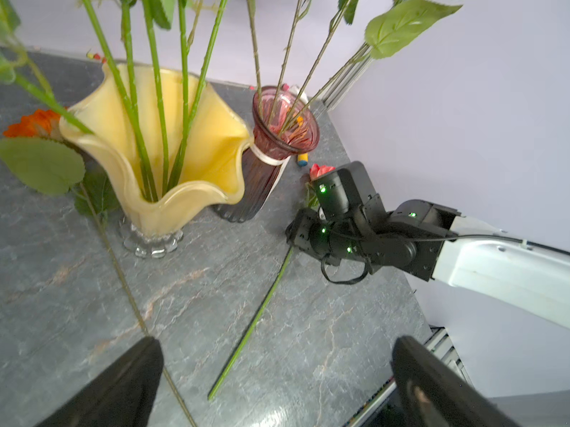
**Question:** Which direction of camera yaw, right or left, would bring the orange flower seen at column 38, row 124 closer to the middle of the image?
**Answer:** left

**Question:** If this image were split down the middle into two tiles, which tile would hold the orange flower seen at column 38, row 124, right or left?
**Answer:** left

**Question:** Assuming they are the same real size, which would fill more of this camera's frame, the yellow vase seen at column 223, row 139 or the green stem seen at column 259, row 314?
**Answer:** the yellow vase

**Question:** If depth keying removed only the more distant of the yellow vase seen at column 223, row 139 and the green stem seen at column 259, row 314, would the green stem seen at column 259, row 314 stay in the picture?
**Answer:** no

